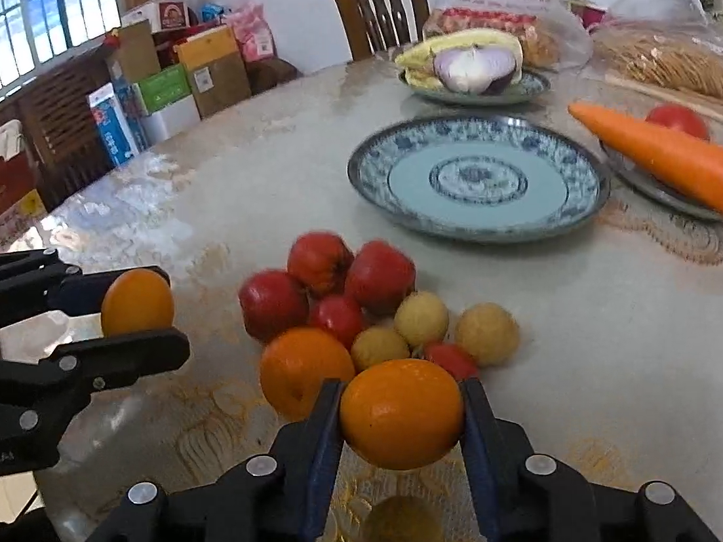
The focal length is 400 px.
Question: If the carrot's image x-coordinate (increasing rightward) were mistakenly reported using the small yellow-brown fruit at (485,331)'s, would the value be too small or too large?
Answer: too small

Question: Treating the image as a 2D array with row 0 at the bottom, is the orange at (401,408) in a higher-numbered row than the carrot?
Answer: no

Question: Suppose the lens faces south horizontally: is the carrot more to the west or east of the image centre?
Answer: west

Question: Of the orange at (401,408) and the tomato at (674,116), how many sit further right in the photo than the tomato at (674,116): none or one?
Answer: none

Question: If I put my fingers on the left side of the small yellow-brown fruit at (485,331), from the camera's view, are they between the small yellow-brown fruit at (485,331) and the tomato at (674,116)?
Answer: no

